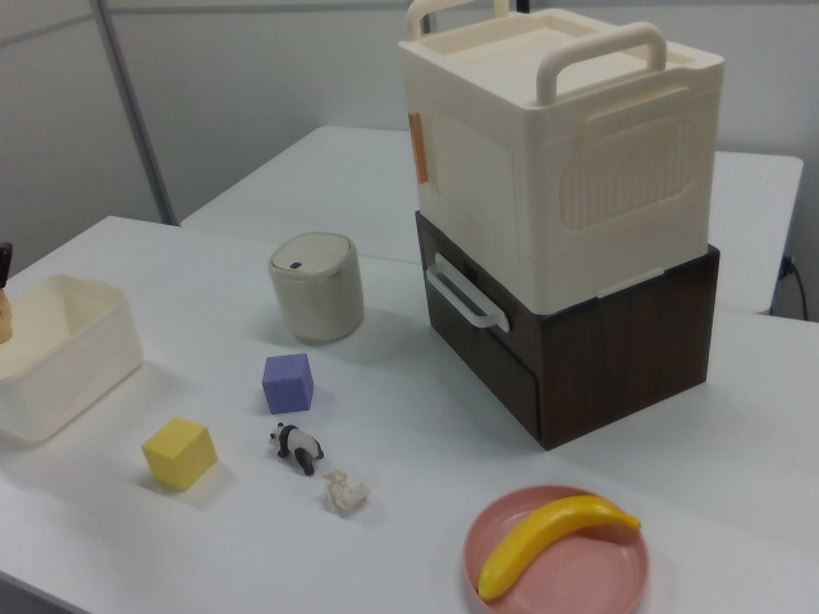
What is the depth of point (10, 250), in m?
1.061
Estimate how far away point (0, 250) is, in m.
1.058
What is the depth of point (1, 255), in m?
1.054
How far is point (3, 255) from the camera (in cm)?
105.5
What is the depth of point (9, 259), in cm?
106.0
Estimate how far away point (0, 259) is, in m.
1.063
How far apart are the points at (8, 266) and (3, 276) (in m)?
0.016
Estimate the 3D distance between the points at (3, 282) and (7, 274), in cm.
1.2
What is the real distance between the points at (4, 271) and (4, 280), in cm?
1.3
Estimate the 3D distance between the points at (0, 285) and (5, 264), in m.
0.033
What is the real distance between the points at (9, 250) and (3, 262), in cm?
2.0
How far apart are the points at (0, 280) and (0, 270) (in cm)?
1.5
